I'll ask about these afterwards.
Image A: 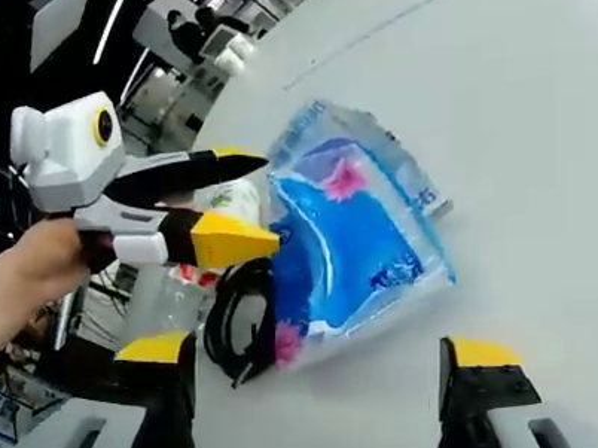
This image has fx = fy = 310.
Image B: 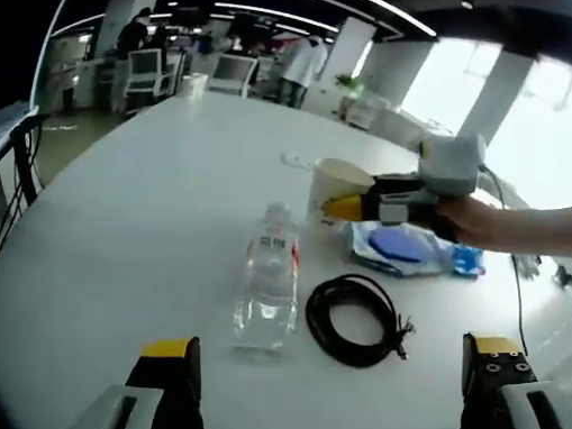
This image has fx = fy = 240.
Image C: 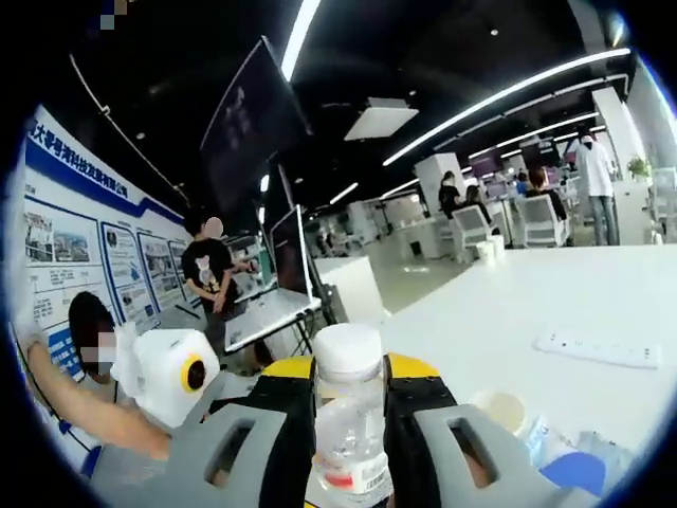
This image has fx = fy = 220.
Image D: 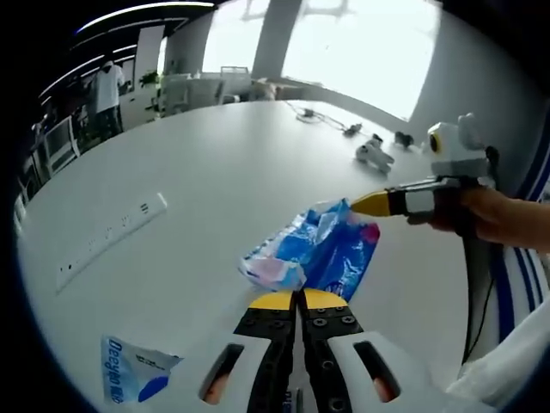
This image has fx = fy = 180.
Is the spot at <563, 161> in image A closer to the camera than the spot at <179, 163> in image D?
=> Yes.
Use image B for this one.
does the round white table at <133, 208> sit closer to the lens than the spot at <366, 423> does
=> No.
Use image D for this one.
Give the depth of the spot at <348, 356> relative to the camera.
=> 49mm.
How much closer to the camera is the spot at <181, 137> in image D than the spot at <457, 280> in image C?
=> 314mm.
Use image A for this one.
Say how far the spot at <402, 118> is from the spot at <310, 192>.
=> 102mm.
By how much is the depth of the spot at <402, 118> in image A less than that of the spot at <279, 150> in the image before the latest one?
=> 238mm.
